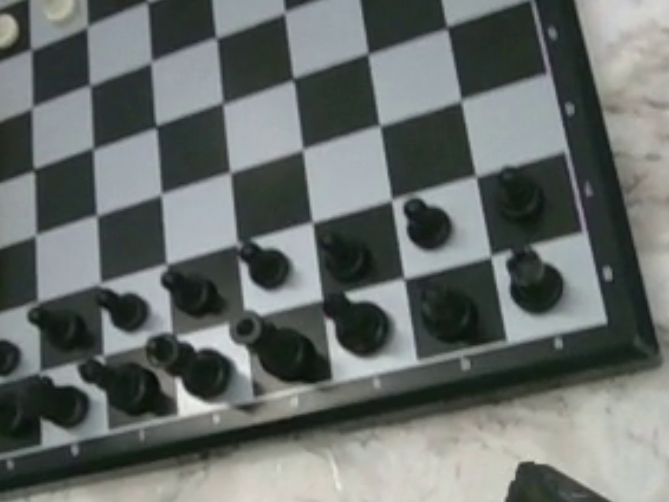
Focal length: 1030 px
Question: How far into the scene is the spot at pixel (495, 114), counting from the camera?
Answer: 15.2in

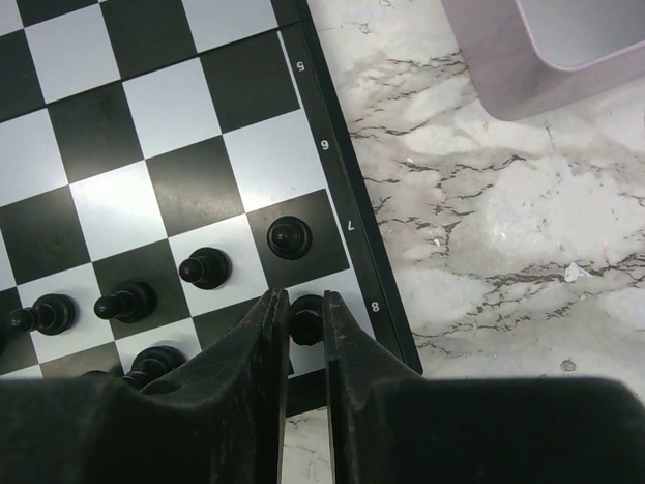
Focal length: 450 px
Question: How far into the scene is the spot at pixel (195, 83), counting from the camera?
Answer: 6.8in

